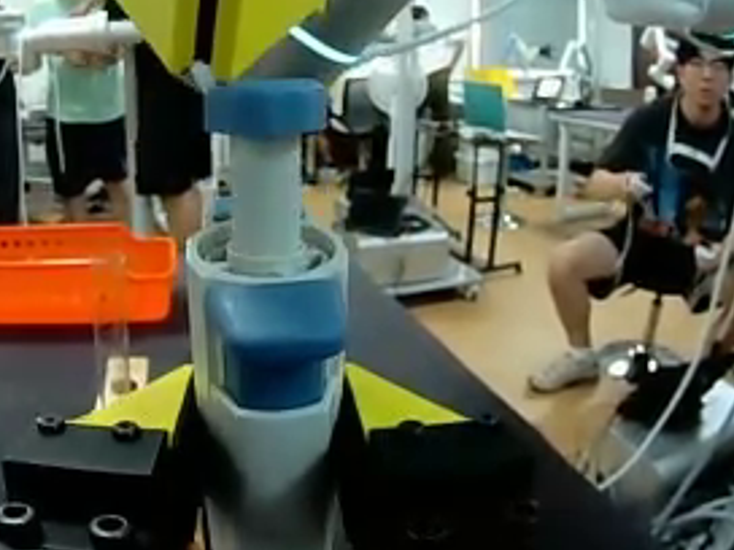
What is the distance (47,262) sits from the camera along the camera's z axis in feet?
1.94

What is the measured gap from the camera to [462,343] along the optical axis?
7.522ft

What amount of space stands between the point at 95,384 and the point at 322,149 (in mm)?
4636

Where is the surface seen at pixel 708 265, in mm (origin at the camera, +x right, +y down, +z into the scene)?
(1089, 27, 1598)

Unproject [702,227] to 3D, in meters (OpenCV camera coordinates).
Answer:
(1.066, -0.090, 1.588)

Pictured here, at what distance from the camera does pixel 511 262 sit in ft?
10.12

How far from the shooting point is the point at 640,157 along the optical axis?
1.61 meters

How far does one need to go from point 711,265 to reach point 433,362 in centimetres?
141.2

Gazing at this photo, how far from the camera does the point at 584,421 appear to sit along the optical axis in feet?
5.78

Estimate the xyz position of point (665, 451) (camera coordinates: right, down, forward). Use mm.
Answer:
(650, 406, 1085)

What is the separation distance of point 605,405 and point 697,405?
637 mm

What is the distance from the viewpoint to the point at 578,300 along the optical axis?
182.7 centimetres

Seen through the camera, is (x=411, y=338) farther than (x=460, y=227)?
No

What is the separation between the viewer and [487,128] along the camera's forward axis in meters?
2.72

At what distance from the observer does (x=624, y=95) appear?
498.5 cm

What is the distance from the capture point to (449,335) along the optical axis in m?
2.35

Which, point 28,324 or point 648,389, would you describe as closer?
point 28,324

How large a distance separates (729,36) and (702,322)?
7.187 feet

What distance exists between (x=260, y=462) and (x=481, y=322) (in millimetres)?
2429

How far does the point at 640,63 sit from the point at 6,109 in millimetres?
6746

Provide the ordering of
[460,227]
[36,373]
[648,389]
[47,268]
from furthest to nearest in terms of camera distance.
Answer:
[460,227] > [648,389] > [47,268] > [36,373]

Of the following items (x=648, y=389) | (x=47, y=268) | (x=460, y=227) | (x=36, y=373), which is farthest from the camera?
(x=460, y=227)

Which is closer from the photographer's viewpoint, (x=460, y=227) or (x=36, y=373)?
(x=36, y=373)
